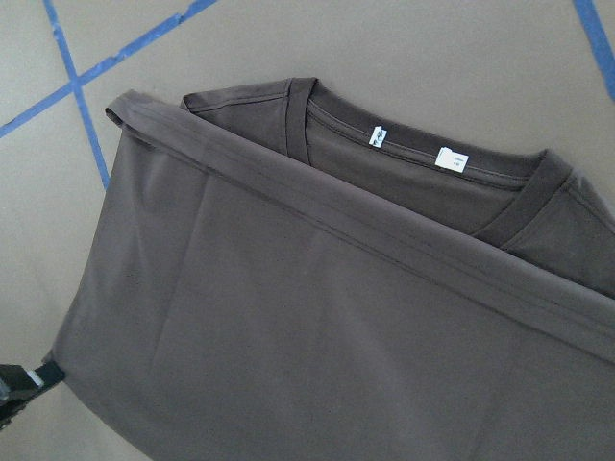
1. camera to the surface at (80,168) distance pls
Approximately 41.4 centimetres.
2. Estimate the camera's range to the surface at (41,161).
Approximately 42.9 centimetres.
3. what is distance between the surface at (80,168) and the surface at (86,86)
Approximately 7.5 centimetres.
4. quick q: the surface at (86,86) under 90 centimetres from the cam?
Yes.
